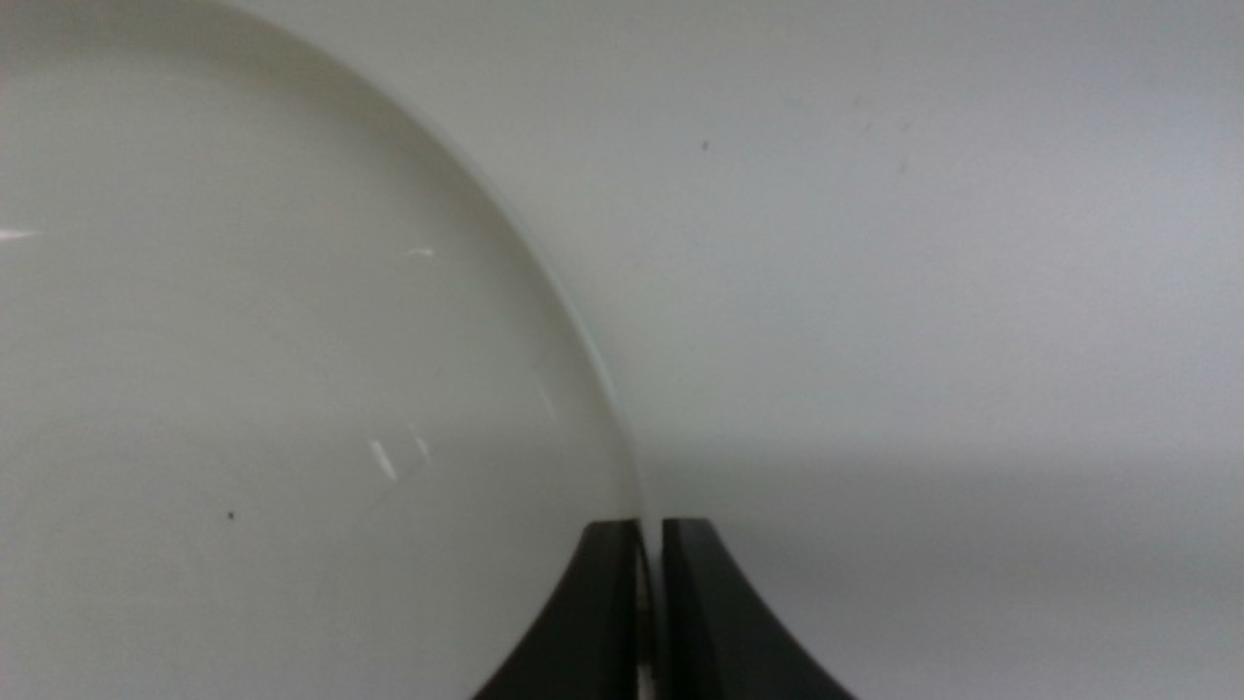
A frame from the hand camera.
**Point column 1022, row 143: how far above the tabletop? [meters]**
around 0.000 metres

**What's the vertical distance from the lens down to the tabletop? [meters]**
around 0.152 metres

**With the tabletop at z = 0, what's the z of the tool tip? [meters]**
around 0.033 metres

